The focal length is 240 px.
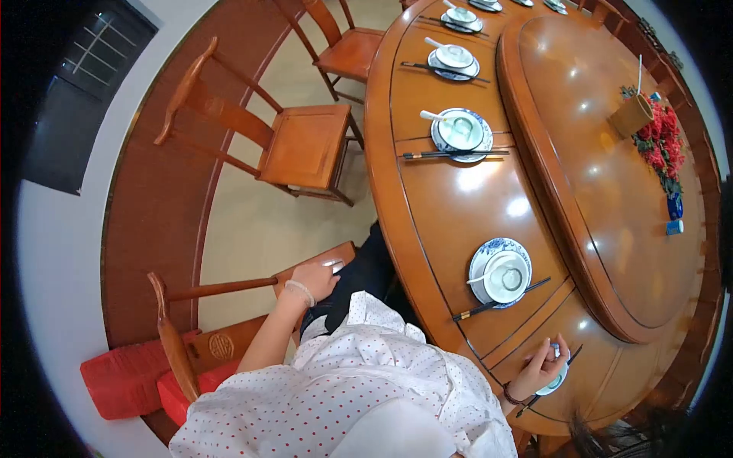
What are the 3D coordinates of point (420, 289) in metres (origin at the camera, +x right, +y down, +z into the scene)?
(0.092, 0.122, 0.507)

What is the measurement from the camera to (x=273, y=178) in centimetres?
100.4

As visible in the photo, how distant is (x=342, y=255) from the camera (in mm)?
859

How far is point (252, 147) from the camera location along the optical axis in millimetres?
1390

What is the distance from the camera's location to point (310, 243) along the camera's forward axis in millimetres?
1309

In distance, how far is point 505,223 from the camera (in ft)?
2.949

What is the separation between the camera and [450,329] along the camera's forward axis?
0.498 m

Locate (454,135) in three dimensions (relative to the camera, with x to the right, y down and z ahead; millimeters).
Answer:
(187, -244, 524)

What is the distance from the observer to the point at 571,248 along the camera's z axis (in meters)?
0.427

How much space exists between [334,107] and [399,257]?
87.9cm

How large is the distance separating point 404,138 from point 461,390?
0.554 meters

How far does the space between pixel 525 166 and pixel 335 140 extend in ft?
2.558

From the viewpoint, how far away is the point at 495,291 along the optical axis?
458 mm

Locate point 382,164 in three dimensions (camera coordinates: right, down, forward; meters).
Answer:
(0.009, -0.171, 0.554)

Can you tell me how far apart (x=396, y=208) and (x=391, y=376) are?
0.406m

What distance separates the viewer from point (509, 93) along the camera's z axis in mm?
483

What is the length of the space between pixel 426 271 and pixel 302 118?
96.8cm
